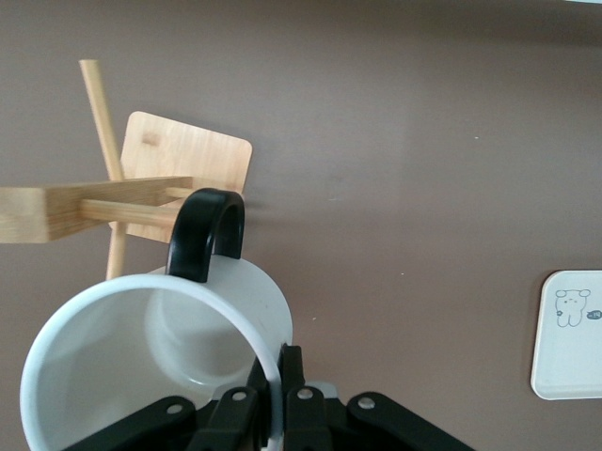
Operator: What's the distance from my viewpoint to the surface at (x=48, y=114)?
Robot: It's roughly 46.2 centimeters from the lens.
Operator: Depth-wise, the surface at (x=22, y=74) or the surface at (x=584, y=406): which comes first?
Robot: The surface at (x=22, y=74) is closer.
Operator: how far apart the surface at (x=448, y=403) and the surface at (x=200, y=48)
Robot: About 64.2 centimeters apart.
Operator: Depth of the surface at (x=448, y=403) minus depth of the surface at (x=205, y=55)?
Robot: Just about 11.4 centimeters.
